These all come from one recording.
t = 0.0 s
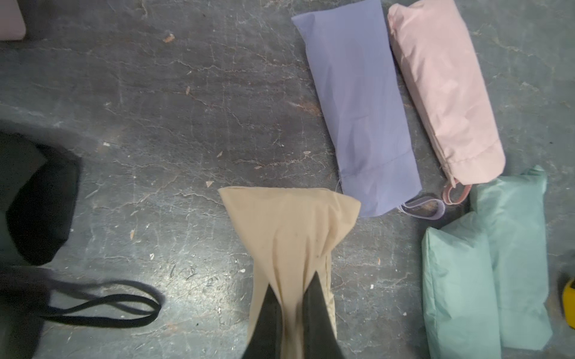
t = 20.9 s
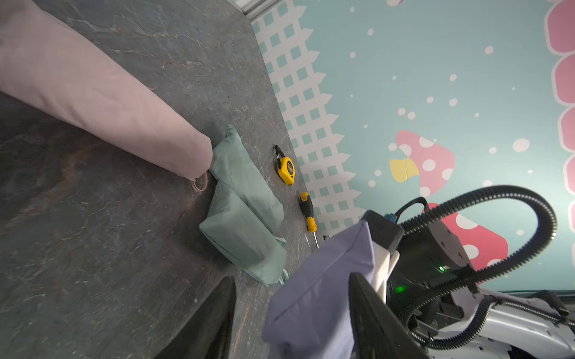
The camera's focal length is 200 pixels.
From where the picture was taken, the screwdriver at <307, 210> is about 0.567 metres away.
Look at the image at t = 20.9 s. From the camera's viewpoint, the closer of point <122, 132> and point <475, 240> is point <122, 132>.
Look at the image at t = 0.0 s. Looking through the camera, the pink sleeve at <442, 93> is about 0.181 metres away.
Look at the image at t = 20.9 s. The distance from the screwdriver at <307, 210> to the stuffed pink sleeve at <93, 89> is 0.485 metres.
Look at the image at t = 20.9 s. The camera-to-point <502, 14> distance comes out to 0.449 metres.
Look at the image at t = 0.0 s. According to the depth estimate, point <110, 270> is 0.151 metres from the camera.
